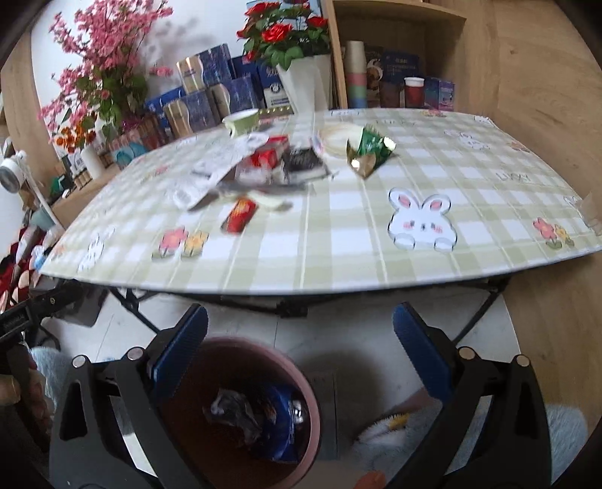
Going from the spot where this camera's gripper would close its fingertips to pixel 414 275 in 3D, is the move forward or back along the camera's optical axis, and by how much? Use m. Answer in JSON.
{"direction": "forward", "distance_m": 0.040}

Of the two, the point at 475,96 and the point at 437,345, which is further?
the point at 475,96

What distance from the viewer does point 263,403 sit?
362mm

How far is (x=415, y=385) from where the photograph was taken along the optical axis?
477 mm

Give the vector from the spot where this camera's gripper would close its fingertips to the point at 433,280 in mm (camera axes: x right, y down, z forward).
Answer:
(104, -5, 33)

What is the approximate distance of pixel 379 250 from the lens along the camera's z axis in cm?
19.3

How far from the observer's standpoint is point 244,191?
0.271m

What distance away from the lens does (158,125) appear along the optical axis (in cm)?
77.4

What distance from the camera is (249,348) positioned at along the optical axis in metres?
0.313

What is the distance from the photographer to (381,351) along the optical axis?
1.877 ft

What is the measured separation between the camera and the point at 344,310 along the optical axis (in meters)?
0.689

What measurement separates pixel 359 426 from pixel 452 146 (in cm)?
66.0

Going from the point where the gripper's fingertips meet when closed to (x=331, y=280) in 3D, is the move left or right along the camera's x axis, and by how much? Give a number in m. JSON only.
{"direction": "right", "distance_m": 0.023}

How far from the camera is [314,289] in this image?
0.581 ft

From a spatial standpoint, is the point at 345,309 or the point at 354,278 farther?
the point at 345,309

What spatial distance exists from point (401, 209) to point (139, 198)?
459 millimetres

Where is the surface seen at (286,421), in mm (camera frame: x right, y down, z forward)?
(-25, 298, 299)

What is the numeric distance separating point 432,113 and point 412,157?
0.350 metres

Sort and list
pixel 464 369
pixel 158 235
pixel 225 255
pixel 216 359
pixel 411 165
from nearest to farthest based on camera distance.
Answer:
pixel 464 369
pixel 225 255
pixel 158 235
pixel 411 165
pixel 216 359

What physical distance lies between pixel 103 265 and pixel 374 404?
0.651 metres

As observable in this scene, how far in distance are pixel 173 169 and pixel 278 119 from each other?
0.308 meters

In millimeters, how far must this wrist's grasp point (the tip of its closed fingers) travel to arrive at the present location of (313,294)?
49

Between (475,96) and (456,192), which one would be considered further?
(475,96)

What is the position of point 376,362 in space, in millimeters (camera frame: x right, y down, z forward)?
(204, 334, 551)

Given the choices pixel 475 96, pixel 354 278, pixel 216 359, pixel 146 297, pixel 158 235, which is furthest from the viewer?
pixel 475 96

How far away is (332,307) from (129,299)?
58.0 cm

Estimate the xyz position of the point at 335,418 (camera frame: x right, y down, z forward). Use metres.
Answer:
(0.085, 0.449, 0.457)
